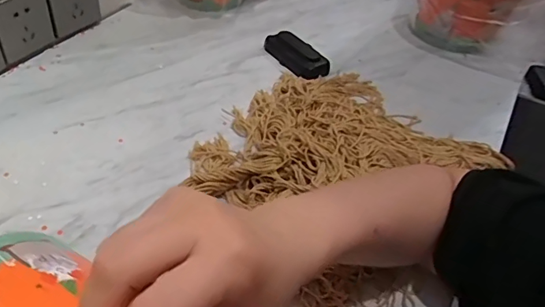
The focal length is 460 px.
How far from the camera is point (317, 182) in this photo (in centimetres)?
44.3

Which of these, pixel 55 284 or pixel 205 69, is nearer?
pixel 55 284

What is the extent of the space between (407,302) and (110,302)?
0.316m

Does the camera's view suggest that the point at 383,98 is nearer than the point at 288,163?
No

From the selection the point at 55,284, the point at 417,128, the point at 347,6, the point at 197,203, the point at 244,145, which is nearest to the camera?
the point at 197,203

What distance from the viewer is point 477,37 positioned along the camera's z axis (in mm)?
701

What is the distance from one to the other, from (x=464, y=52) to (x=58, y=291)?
684 mm

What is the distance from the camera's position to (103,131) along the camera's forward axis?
0.530 metres

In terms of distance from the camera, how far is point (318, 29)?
0.756m

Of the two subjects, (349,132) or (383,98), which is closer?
(349,132)

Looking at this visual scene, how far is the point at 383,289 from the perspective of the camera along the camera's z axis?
43.1cm

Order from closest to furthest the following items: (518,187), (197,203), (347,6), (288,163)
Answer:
(197,203) → (518,187) → (288,163) → (347,6)

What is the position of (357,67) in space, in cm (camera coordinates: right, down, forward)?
(12.2, -12.6, 68.6)

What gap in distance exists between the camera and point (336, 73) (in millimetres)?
667

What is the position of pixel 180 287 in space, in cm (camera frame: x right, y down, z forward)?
(-3.7, 5.3, 18.3)

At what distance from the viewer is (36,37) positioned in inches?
24.03

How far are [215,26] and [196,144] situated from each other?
28.6 centimetres

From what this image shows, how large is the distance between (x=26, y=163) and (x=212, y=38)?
0.352m

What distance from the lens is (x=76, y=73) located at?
1.983 feet

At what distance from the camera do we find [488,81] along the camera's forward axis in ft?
2.308

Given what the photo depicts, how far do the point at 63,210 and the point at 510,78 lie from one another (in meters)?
0.643

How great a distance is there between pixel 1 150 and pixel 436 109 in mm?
545

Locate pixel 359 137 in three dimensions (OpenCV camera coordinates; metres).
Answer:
(0.091, -0.017, 0.500)
